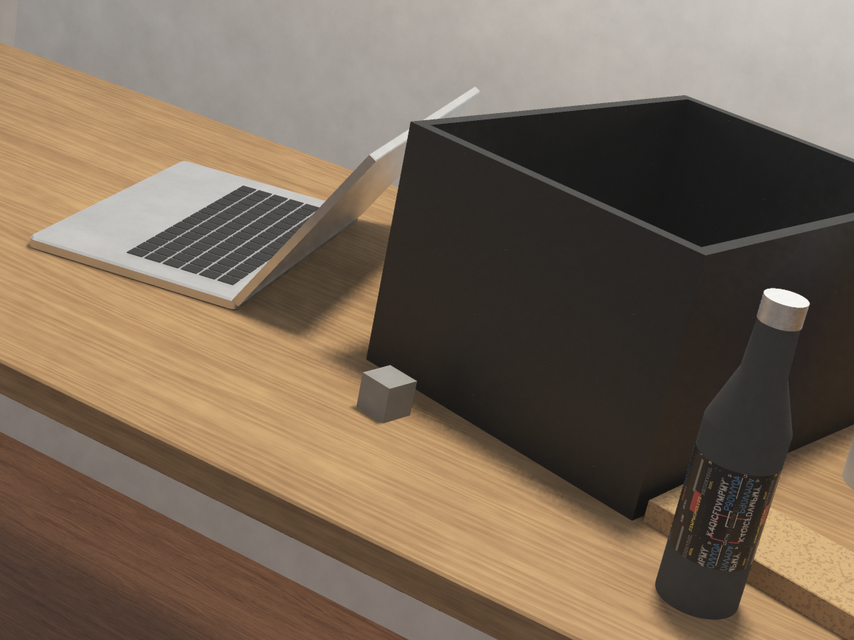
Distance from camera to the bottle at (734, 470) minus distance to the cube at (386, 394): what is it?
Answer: -0.21 m.
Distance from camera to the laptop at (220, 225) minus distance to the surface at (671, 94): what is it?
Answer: -0.44 m.
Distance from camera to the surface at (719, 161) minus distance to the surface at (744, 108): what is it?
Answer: -0.43 m.
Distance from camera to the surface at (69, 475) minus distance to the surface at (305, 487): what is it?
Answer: 1.59 m.
